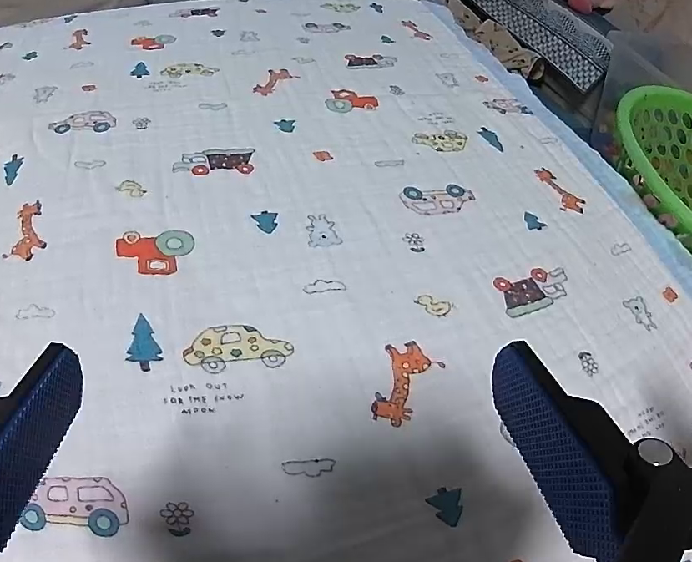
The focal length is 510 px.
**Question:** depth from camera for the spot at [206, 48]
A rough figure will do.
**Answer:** about 447mm

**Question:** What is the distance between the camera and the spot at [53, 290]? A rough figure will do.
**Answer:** about 248mm

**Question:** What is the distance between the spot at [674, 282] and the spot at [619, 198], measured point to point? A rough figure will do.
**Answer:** about 88mm

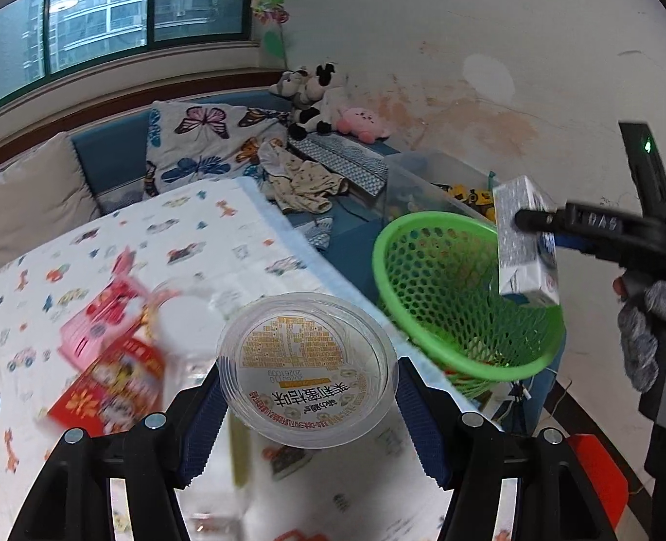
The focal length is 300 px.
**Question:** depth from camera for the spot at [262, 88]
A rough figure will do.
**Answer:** about 1221mm

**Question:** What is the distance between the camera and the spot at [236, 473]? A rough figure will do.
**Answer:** about 185mm

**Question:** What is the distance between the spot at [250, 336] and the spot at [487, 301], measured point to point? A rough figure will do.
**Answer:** about 454mm

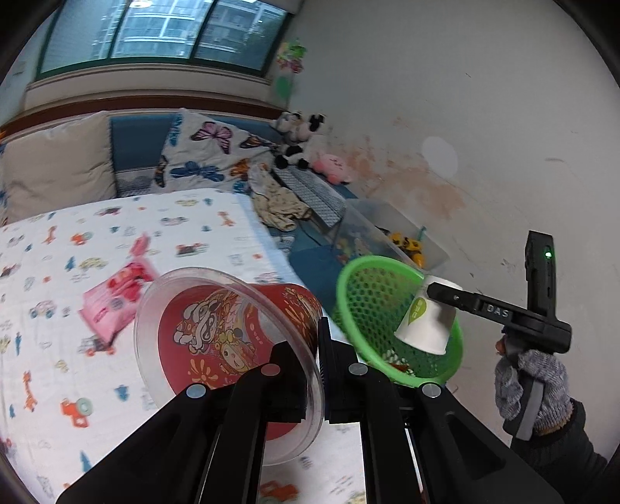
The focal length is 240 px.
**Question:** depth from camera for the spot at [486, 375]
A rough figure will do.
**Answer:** about 796mm

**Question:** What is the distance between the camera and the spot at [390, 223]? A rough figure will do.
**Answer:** about 1081mm

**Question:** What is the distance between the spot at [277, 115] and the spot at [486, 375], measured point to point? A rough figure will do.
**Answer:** about 1997mm

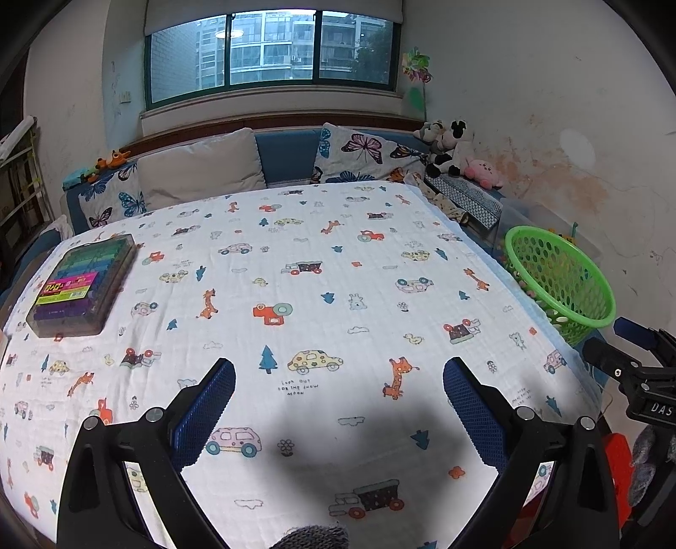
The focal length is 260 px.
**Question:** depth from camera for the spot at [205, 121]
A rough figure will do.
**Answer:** about 1353mm

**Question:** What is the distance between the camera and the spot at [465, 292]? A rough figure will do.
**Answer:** about 332mm

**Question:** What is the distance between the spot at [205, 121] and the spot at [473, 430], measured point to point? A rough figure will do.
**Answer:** about 1994mm

